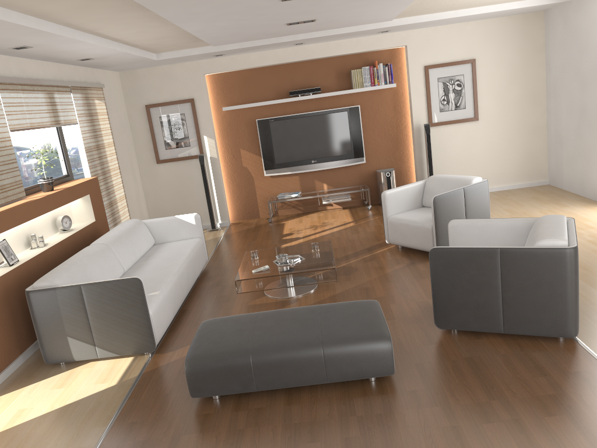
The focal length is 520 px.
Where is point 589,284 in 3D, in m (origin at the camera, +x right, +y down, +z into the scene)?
(2.36, 0.49, 4.20)

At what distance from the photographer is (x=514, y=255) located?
10.9 ft

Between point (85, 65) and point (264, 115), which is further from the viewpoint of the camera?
point (264, 115)

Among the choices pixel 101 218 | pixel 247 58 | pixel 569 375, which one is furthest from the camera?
pixel 247 58

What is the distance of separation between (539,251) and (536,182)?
203 inches

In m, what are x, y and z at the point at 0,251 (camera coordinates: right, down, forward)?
(-2.48, 0.23, 4.31)

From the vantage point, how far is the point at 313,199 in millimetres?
8276

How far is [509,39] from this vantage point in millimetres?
7446

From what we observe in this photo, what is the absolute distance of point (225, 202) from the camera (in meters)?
8.13

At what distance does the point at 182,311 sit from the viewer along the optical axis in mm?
4825

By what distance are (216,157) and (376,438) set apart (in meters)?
5.84

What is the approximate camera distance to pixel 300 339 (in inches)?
125

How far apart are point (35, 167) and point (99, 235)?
103 centimetres

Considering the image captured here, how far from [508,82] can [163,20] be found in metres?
5.25

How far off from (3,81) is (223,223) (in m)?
4.02

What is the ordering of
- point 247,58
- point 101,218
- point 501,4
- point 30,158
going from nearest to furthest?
point 30,158 < point 101,218 < point 501,4 < point 247,58

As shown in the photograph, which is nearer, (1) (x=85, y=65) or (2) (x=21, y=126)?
(2) (x=21, y=126)

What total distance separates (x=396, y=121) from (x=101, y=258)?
504 cm

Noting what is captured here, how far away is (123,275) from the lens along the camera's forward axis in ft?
16.2

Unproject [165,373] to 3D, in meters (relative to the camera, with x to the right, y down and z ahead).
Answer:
(-0.95, 1.07, 3.71)

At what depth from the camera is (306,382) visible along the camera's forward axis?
10.4ft

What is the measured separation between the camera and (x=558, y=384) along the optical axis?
2.95m

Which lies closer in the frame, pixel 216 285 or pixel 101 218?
pixel 216 285
